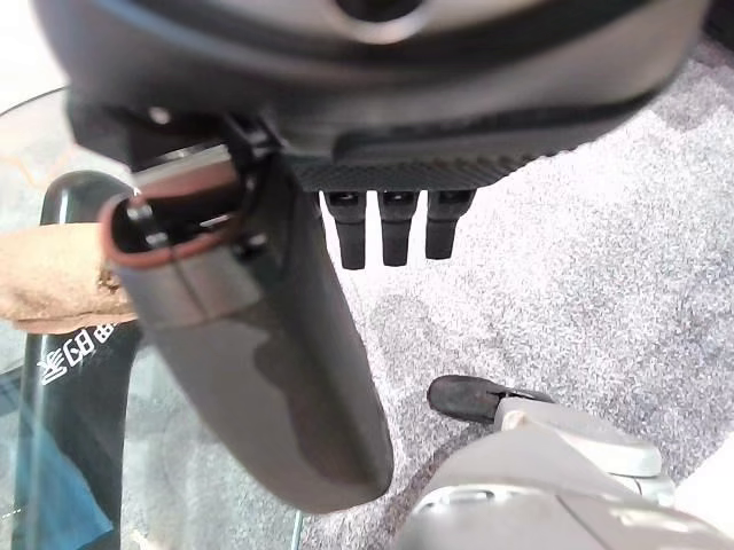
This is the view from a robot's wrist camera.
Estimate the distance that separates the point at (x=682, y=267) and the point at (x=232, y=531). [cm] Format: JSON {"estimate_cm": 81.4}
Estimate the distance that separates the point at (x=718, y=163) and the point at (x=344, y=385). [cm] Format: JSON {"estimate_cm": 74.0}
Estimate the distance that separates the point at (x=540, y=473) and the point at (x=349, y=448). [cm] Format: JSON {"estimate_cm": 17.6}
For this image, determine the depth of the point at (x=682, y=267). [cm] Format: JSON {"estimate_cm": 51.6}
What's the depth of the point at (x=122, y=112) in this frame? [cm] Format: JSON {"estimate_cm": 4.8}
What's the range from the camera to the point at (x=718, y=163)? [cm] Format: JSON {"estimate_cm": 52.5}
